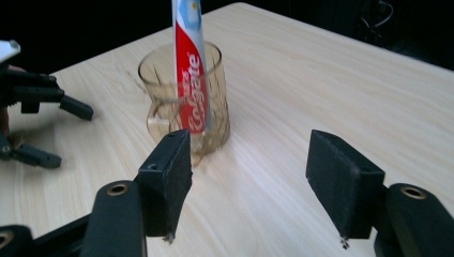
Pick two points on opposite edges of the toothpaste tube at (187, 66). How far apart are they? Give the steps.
Real size ≈ 2.6 cm
Edge pixels: (176, 68), (205, 65)
Apparent size = sqrt((205 - 176)^2 + (68 - 65)^2) = 29 px
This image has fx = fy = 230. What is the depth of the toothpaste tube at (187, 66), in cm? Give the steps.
Distance = focal length * real size / apparent size = 230 * 2.6 / 29 = 20.6 cm
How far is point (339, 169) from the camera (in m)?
0.08
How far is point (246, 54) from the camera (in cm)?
40.5
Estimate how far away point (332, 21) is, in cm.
122.8
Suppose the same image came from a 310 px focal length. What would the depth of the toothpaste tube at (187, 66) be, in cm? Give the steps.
Distance = focal length * real size / apparent size = 310 * 2.6 / 29 = 27.8 cm
